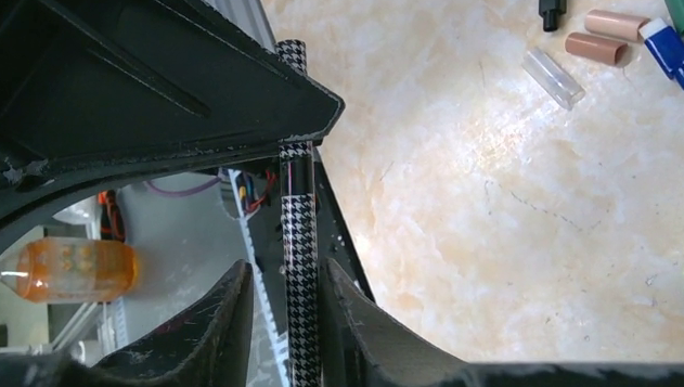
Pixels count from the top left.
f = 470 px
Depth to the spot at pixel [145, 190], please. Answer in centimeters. 70.6 cm
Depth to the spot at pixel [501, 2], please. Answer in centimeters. 34.0 cm
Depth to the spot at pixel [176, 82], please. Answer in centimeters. 12.3 cm
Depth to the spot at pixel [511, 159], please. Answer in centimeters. 32.2 cm
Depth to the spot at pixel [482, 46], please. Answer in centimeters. 34.6 cm
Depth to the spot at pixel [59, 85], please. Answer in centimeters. 11.5 cm
